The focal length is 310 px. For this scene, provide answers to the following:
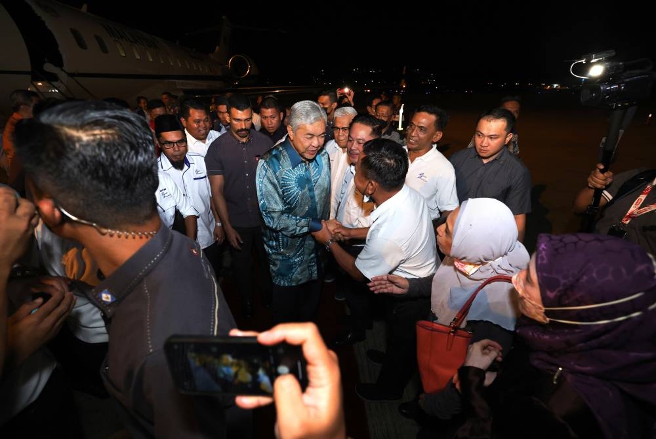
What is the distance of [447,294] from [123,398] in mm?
1734

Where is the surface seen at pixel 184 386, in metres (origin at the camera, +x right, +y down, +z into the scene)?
(-0.35, 0.41, 0.76)

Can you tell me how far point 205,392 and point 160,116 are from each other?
3283 millimetres

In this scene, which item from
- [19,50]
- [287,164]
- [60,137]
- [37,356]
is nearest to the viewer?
[60,137]

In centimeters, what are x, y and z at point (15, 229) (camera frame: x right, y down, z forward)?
(-119, 4, 119)

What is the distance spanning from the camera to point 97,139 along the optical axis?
1009 mm

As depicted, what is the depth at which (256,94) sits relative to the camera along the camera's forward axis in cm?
1448

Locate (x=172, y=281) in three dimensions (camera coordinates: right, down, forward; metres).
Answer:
(-0.54, 0.22, 1.09)

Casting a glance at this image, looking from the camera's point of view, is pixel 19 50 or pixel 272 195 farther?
pixel 19 50

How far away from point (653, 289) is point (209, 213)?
360 centimetres

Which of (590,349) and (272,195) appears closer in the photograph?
(590,349)

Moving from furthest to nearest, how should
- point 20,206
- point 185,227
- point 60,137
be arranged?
1. point 185,227
2. point 20,206
3. point 60,137

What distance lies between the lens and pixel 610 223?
2645 mm

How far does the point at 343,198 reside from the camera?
3.59m

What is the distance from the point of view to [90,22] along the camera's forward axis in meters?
9.49

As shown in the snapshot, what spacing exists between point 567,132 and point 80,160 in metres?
18.2

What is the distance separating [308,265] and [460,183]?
210 centimetres

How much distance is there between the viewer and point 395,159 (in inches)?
85.0

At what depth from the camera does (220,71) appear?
22.9 m

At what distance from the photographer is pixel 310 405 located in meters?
0.75

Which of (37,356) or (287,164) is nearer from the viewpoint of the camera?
(37,356)

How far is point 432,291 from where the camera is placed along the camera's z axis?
2123 millimetres

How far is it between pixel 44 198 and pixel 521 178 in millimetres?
3783
